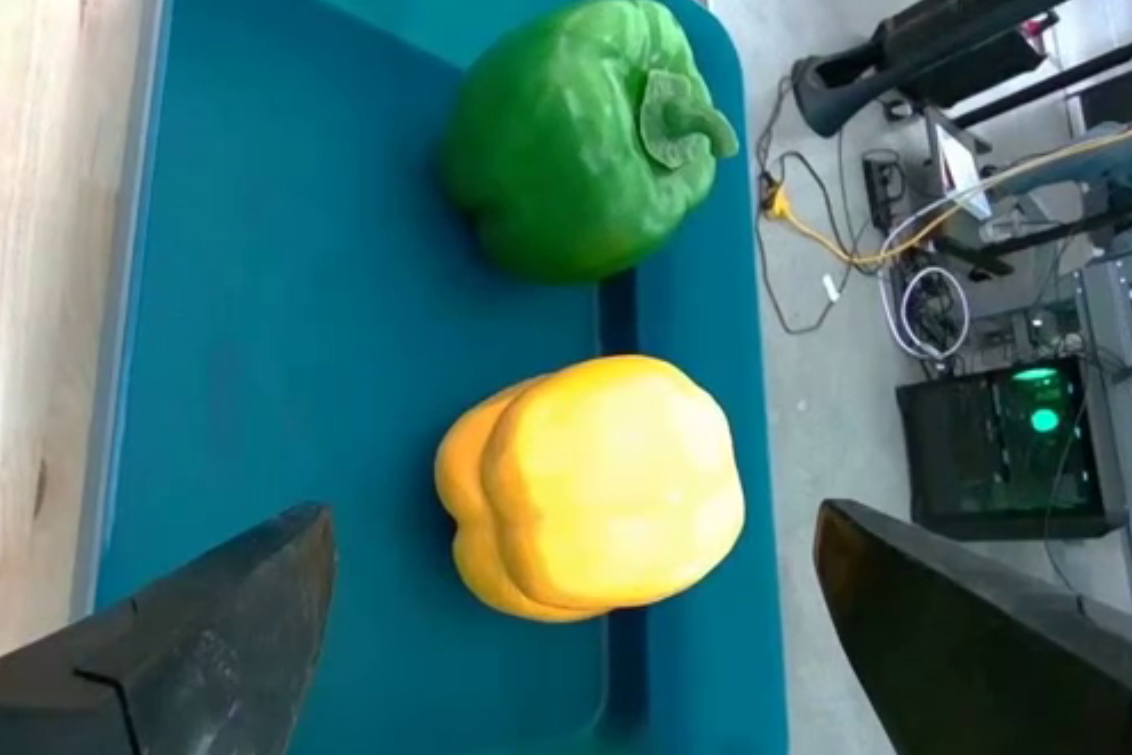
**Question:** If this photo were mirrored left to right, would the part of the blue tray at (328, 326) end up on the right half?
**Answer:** yes

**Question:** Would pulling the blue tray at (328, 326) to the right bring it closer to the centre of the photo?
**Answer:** yes

